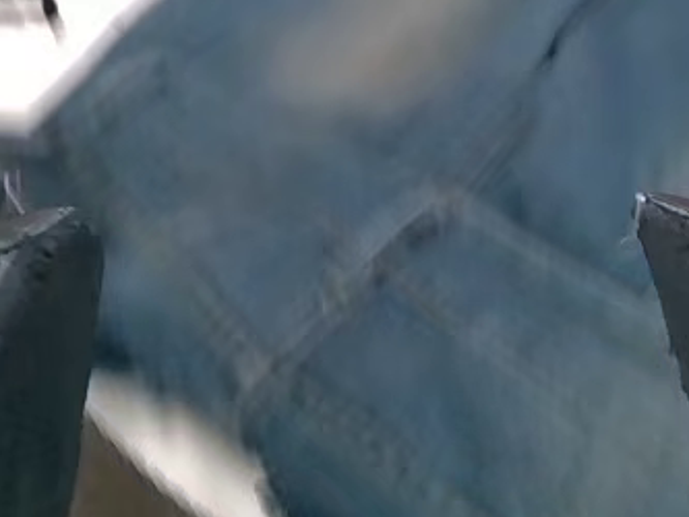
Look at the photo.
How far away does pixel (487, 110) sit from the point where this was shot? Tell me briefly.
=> Roughly 35.2 centimetres.
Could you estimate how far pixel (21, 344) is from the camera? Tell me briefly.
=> Roughly 7.2 centimetres from the viewpoint.
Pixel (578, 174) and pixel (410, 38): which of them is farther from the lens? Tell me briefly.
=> Pixel (410, 38), I'd say.
